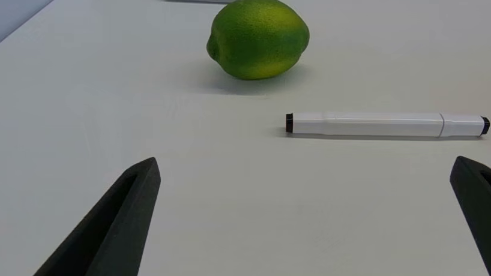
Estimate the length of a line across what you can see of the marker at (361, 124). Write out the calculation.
True size ≈ 15.1 cm
Edge pixels: (285, 124), (489, 125)
Size in the image = √((489 − 285)² + (125 − 124)²) = 204 px
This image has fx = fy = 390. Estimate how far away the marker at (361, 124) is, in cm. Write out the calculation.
Distance = focal length × true size / size in the image = 390 × 15.1 / 204 = 28.9 cm
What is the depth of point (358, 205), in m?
0.238
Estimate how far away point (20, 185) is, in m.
0.247
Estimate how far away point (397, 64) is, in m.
0.379
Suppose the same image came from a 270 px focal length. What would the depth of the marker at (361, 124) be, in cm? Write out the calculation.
Distance = focal length × true size / size in the image = 270 × 15.1 / 204 = 20.0 cm
